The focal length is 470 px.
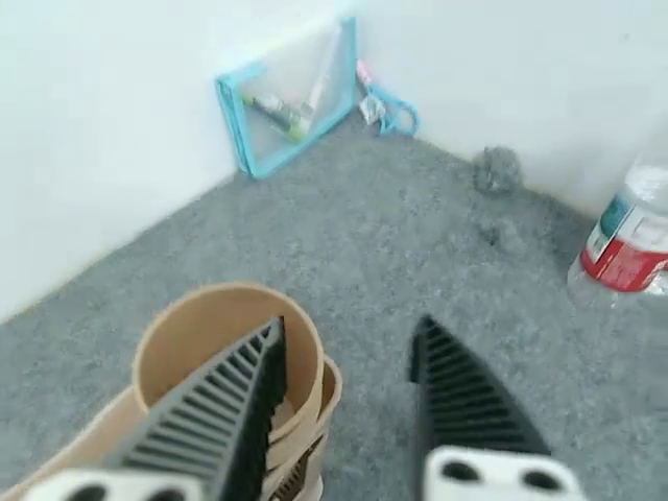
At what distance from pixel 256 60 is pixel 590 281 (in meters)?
0.42

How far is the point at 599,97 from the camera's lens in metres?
0.47

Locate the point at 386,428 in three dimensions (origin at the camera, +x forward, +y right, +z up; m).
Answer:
(0.377, 0.049, -0.145)

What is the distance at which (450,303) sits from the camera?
44.7 cm

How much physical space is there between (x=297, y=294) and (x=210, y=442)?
382 millimetres

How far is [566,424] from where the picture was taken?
1.225 feet

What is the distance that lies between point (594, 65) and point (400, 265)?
26.4 centimetres

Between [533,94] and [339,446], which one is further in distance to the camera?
[533,94]

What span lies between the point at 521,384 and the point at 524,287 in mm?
99

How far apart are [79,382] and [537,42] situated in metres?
0.54

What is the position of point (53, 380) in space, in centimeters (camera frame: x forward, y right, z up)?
(41.0, -23.3, -11.6)

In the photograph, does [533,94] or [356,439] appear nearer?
[356,439]

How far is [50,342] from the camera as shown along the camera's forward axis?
17.01 inches

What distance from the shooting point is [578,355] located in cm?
40.8

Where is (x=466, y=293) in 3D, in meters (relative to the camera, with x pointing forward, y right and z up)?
(0.451, 0.134, -0.046)

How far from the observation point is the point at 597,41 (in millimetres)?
439

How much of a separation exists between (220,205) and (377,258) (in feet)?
0.61

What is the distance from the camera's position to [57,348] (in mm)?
430

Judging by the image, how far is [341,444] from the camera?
36.9 centimetres

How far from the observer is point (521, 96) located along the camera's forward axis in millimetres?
521
